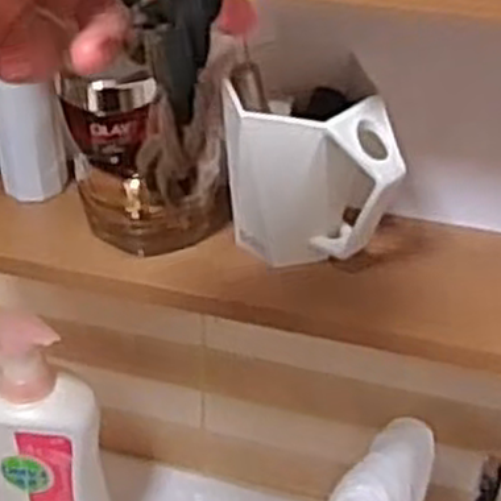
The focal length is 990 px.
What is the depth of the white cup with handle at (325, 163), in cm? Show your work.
Endpoints: (346, 60), (346, 260)
Actual span ≈ 11.3 cm
Span in the image = 260 − 60 = 200 px
Depth = focal length × actual span ÷ span in the image = 990 × 11.3 ÷ 200 = 55.9 cm
